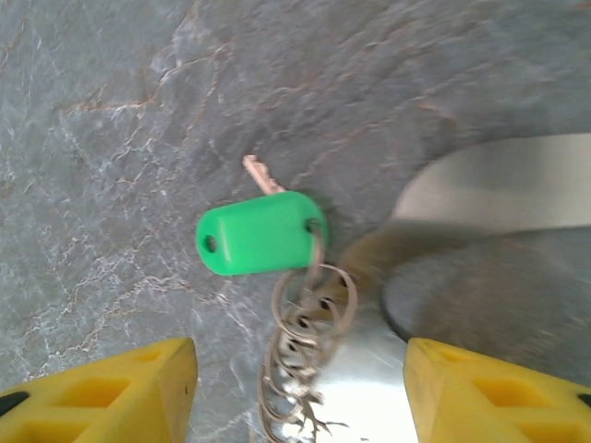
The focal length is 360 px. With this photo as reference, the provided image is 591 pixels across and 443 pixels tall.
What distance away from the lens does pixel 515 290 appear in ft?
0.28

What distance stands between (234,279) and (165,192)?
1.57 inches

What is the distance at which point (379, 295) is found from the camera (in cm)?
10.1

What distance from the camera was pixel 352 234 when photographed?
0.334 ft

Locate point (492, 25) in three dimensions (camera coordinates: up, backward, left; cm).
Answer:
(4.4, -8.1, -4.4)

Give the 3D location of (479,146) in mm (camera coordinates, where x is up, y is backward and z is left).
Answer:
(17, -85, -43)

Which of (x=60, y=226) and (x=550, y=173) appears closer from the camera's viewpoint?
(x=550, y=173)

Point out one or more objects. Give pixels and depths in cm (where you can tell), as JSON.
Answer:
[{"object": "green key", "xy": [261, 232], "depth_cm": 10.9}, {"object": "keyring", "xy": [306, 354]}]

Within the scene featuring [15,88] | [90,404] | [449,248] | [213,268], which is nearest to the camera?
[90,404]

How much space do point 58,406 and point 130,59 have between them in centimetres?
11.1

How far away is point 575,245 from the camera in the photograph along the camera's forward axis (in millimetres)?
80

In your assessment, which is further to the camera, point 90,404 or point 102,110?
point 102,110

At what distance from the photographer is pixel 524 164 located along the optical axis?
0.08 metres

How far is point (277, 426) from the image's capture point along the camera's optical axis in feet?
0.41

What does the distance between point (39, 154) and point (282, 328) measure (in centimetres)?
13.1

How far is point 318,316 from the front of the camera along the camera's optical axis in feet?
0.36

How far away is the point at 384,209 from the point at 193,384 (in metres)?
0.07

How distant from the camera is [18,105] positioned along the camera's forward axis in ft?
0.51
